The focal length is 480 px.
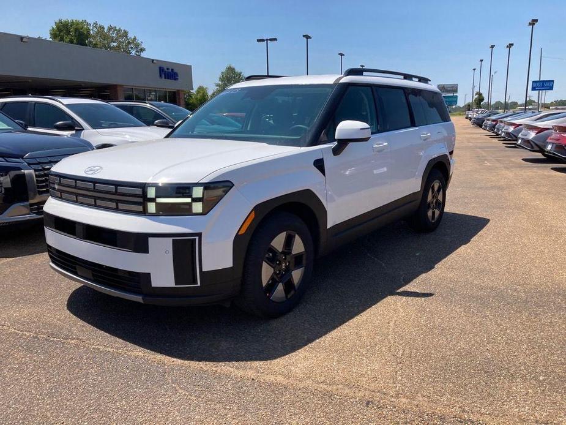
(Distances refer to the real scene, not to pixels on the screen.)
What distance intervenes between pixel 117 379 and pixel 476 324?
2504 millimetres

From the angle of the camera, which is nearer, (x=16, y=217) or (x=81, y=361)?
(x=81, y=361)

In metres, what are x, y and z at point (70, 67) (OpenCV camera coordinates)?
(-12.98, -8.85, 29.55)

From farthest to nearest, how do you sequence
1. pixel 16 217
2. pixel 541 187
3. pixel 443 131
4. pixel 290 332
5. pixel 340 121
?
pixel 541 187, pixel 443 131, pixel 16 217, pixel 340 121, pixel 290 332

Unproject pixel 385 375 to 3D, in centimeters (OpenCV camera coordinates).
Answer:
(61, 98, 289)

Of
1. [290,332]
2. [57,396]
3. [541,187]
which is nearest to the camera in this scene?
[57,396]

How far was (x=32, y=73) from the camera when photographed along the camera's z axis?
87.6ft

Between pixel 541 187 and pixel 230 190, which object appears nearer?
pixel 230 190

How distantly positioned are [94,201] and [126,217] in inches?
14.6

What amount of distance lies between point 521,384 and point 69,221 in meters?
3.07

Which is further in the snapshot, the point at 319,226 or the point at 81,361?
the point at 319,226

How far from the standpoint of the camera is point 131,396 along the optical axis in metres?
2.69

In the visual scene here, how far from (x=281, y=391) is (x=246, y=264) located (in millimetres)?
879

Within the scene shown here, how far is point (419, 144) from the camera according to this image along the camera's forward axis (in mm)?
5441

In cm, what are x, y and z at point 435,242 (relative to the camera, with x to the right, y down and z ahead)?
(181, 36, 575)

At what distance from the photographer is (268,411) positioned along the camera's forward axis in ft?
8.38

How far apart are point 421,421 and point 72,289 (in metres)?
3.09

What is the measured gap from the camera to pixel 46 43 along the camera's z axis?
2745cm

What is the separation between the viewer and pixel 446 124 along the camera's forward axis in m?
6.42

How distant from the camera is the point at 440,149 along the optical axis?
236 inches

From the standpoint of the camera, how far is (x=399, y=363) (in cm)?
303

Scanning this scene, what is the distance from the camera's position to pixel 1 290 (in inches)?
165

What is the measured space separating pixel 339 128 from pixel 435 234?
288cm
